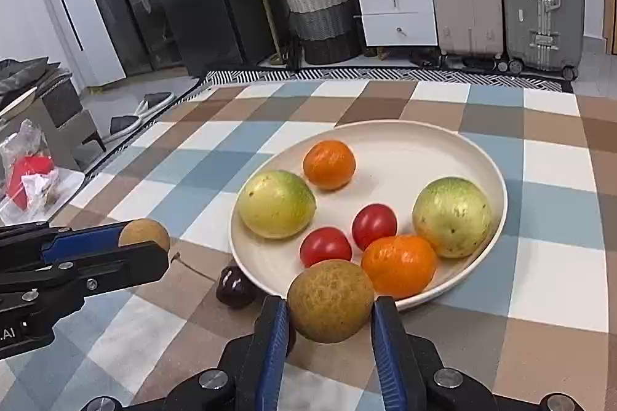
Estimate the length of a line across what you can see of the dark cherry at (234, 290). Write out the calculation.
Actual size ≈ 2.9 cm
Edge pixels: (220, 275), (248, 304)
Size in the image = √((248 − 220)² + (304 − 275)²) = 40 px
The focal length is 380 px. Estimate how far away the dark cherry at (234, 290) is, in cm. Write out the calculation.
Distance from the camera = focal length × actual size ÷ size in the image = 380 × 2.9 ÷ 40 = 27.6 cm
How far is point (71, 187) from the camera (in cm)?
73.7
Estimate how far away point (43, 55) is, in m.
2.82
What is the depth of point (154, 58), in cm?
278.1
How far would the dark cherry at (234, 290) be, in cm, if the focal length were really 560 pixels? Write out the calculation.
Distance from the camera = focal length × actual size ÷ size in the image = 560 × 2.9 ÷ 40 = 40.6 cm
